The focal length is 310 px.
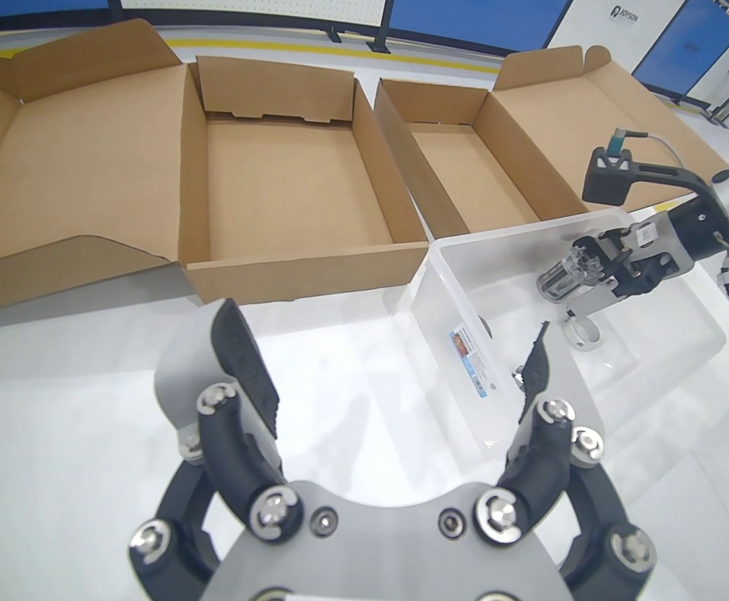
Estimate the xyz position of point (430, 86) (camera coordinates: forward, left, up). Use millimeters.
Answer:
(476, -102, 336)

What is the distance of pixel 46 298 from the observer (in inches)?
10.44

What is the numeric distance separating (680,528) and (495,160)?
54.2 cm

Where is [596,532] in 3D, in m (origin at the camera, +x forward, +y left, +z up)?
(0.065, -0.056, -0.056)

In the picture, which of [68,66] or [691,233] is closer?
[691,233]

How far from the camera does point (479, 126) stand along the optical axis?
0.527m

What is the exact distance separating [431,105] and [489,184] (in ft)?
0.547

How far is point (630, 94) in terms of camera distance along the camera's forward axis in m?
0.472

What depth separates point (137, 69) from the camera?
338 millimetres

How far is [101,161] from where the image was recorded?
0.874ft

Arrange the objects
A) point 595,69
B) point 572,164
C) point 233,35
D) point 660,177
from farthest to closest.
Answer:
point 233,35 > point 595,69 > point 572,164 > point 660,177

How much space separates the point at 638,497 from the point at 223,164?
0.595 m

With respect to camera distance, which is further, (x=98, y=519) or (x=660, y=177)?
(x=660, y=177)

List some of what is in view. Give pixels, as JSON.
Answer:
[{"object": "clear plastic bin", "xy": [446, 289]}]

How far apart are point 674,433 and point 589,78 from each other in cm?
58.4

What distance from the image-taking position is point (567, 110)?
18.72 inches

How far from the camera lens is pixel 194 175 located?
12.05 inches

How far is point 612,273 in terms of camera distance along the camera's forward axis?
0.292 metres
